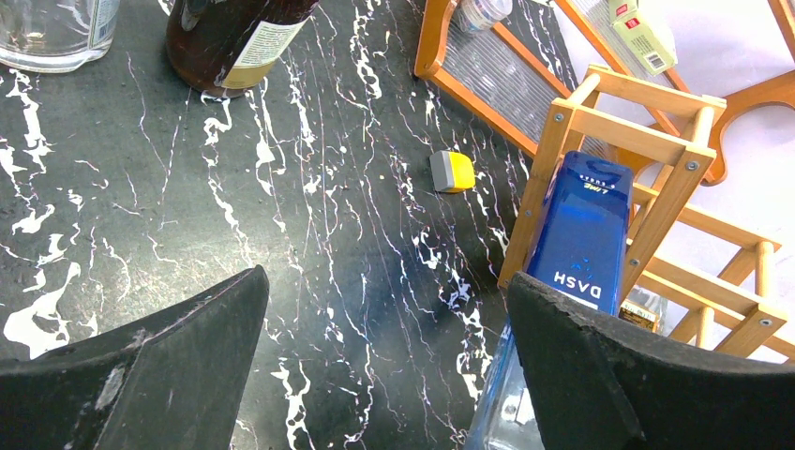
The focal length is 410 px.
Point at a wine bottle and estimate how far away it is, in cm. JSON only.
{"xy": [230, 37], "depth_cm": 25.5}
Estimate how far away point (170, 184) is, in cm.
28.5
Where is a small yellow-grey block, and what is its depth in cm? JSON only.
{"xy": [451, 164], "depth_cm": 44.8}
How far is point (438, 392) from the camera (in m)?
0.392
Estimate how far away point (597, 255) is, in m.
0.276
